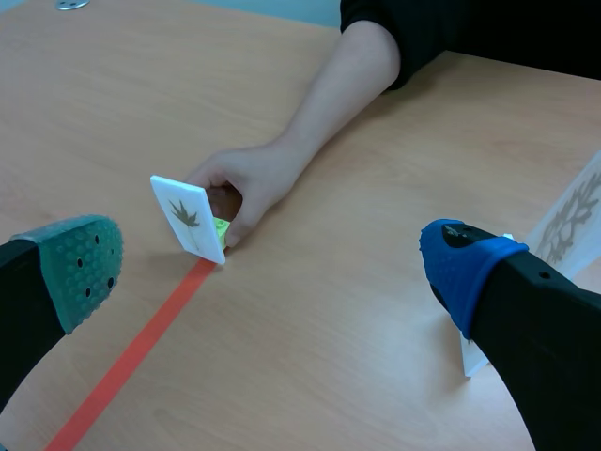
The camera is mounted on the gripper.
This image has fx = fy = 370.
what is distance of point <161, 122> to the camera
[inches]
Depth: 20.3 inches.
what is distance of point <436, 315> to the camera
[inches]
Depth: 13.2 inches.
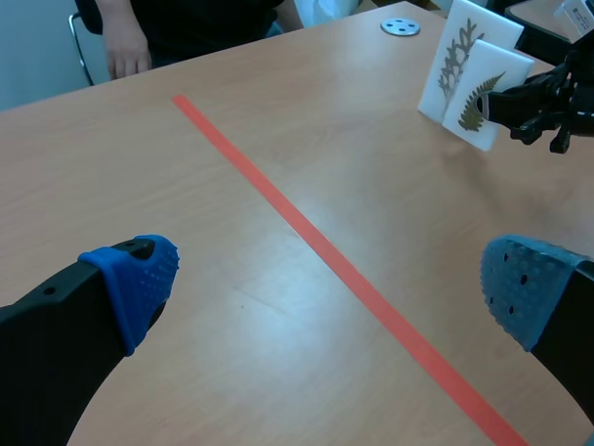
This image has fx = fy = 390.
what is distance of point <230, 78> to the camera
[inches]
Depth: 23.4 inches.
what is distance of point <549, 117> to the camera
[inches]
Depth: 14.0 inches.
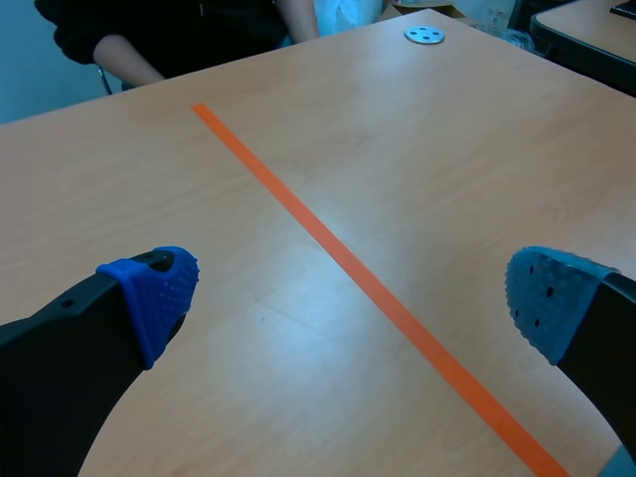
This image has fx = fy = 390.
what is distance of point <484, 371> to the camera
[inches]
Depth: 12.5 inches.
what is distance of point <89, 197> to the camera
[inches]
Depth: 16.9 inches.
